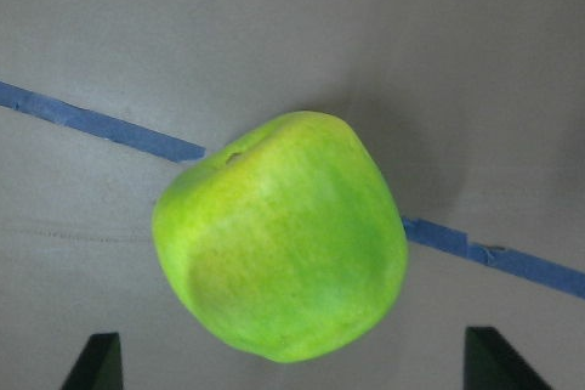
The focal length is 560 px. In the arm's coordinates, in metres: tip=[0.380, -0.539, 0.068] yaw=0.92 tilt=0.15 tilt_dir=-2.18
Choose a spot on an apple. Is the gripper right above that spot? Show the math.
Apple: at (282, 243)
Where the gripper would land: (290, 335)
Error right in the image ≈ -0.002 m
Error up in the image ≈ 0.027 m
Image right, in the arm's axes = (cos(yaw), sin(yaw)) = (cos(0.92), sin(0.92)) = (0.606, 0.796)
Image up, in the arm's axes = (-sin(yaw), cos(yaw)) = (-0.796, 0.606)
Move = error right * image right + error up * image up = -0.002 * (0.606, 0.796) + 0.027 * (-0.796, 0.606) = (-0.023, 0.015) m
Goal = tip + move = (0.380, -0.539) + (-0.023, 0.015) = (0.357, -0.524) m
Distance to move = sqrt((-0.023)^2 + 0.015^2) = 0.027 m
Lined up (within 0.02 m)? 0.027 >= 0.02, so no
